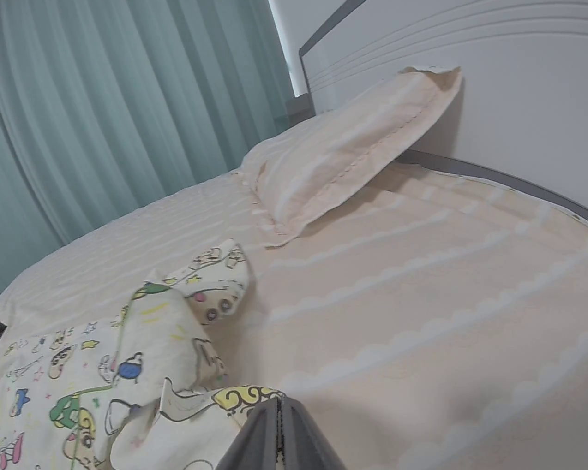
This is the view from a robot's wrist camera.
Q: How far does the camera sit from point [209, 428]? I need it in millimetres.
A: approx. 78 millimetres
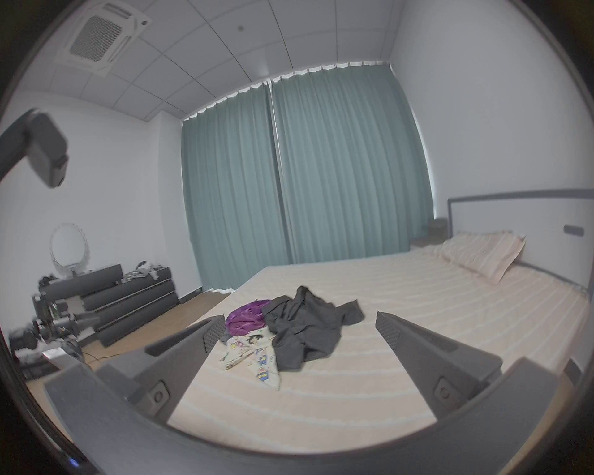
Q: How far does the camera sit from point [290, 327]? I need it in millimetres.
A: approx. 483 millimetres
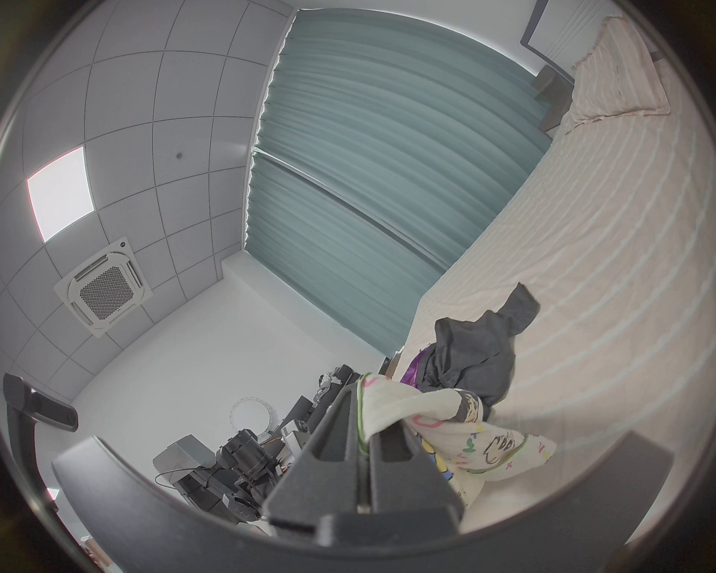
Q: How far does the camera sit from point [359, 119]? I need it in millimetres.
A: approx. 1282 millimetres
